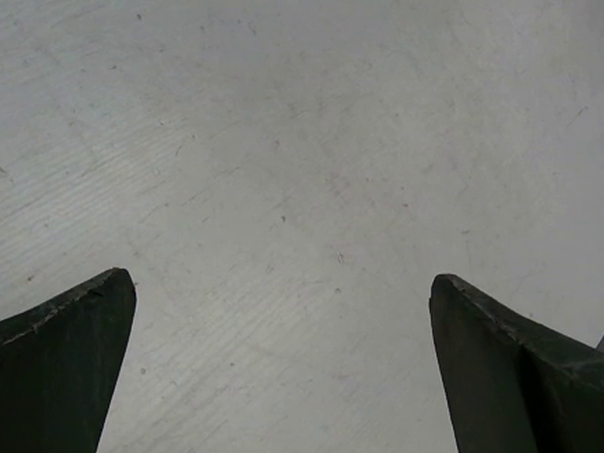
Question: What's the depth of point <593, 288> in this frame, in millimeters? Just the number.
Answer: 461

Question: Need the closer of point <173, 78> and point <437, 416> to the camera.
Answer: point <173, 78>

Question: Point <180, 279> — depth, in millimeters? Just the number.
Answer: 287

Question: which one closer to camera, point <387, 118> or point <25, 119>?
Answer: point <25, 119>

Question: How far do you reckon point <294, 452> is from point <173, 78>, in millimeters? Just the number.
Answer: 219

